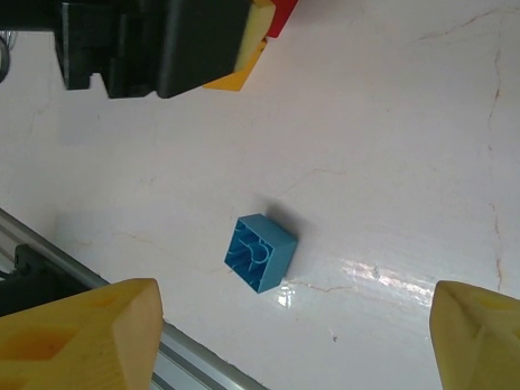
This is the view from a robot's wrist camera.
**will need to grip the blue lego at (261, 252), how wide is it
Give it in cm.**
3.8 cm

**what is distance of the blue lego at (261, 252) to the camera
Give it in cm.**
26.2 cm

